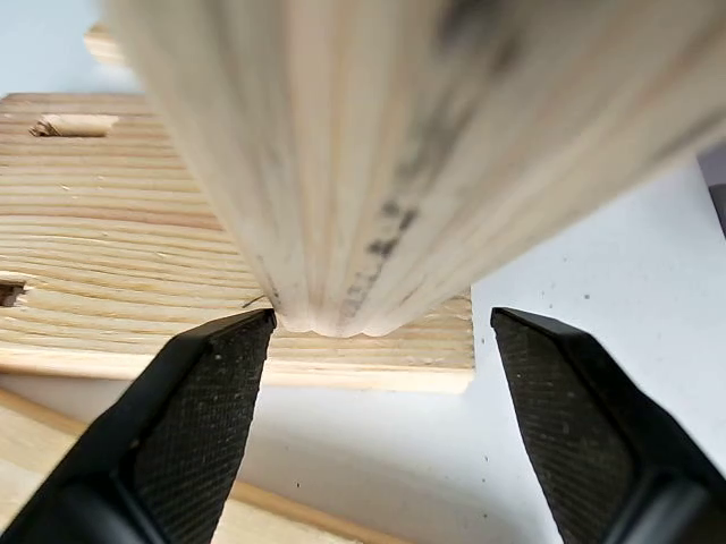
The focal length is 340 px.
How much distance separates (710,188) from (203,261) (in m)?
0.266

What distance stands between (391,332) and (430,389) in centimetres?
3.2

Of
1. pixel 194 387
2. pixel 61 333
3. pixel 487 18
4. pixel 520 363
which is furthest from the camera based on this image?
pixel 61 333

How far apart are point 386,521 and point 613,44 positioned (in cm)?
13.8

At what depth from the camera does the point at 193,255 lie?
132 millimetres

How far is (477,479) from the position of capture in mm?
128

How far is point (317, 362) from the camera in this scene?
4.83 inches

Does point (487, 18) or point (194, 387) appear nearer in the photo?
point (487, 18)

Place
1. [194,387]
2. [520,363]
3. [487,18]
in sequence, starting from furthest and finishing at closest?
[520,363], [194,387], [487,18]

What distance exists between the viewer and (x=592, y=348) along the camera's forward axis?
6.6 centimetres

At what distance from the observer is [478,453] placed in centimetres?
13.2

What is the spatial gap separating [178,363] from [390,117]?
0.055 meters

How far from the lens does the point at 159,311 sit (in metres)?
0.123

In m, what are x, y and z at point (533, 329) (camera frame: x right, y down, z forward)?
(0.035, 0.008, 0.076)

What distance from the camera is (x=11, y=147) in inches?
6.16

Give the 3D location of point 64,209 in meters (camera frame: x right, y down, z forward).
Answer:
(-0.126, -0.035, 0.140)

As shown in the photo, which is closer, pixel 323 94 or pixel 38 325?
pixel 323 94

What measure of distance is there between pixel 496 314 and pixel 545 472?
0.038 m

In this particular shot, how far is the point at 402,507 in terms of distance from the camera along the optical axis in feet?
0.406

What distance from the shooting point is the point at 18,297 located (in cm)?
12.5

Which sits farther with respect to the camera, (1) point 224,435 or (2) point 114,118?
(2) point 114,118

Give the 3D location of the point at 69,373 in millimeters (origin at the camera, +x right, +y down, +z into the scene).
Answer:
(-116, 30, 131)

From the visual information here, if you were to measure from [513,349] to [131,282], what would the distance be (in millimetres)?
132
